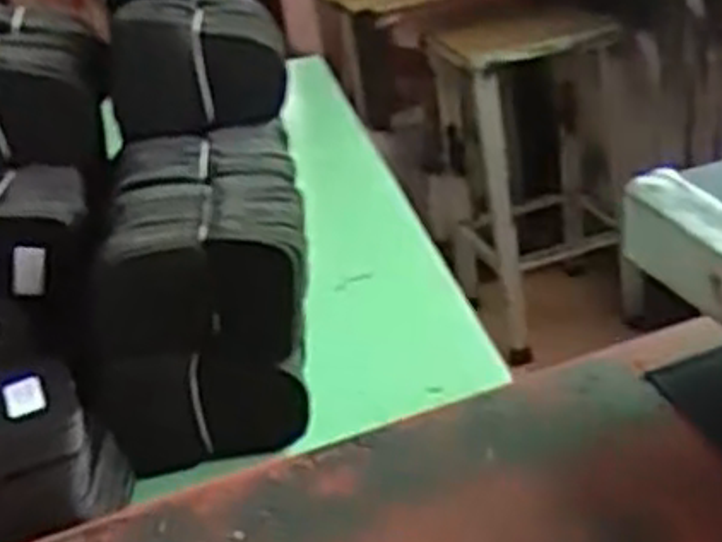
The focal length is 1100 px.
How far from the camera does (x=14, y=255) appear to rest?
877 millimetres

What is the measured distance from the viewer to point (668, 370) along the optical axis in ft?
2.362

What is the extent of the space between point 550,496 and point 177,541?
217 mm

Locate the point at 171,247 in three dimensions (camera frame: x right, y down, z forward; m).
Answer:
(-0.131, -0.017, 0.789)

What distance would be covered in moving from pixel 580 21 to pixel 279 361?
1253 mm

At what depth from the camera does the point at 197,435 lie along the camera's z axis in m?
0.835

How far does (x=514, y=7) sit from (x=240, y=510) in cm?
136.9

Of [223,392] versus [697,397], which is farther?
[223,392]

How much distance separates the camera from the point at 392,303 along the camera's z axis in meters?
1.044

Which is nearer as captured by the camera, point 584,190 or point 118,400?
point 118,400

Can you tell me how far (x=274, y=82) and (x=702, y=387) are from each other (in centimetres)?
43.4

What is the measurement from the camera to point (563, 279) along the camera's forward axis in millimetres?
2319

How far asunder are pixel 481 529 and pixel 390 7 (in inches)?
58.42

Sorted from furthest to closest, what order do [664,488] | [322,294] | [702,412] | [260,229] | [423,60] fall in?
1. [423,60]
2. [322,294]
3. [260,229]
4. [702,412]
5. [664,488]

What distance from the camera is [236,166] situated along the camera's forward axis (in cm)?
89.2

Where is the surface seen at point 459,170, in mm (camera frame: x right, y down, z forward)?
(221, -227, 2465)

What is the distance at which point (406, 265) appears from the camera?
1.048 m

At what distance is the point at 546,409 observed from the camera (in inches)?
27.75

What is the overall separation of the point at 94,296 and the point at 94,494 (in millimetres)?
145

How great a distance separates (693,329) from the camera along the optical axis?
754mm

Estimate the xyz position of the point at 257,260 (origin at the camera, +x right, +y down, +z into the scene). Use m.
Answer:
(-0.070, -0.007, 0.771)

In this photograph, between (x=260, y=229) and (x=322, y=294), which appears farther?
(x=322, y=294)

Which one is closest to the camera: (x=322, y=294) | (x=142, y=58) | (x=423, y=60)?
(x=142, y=58)
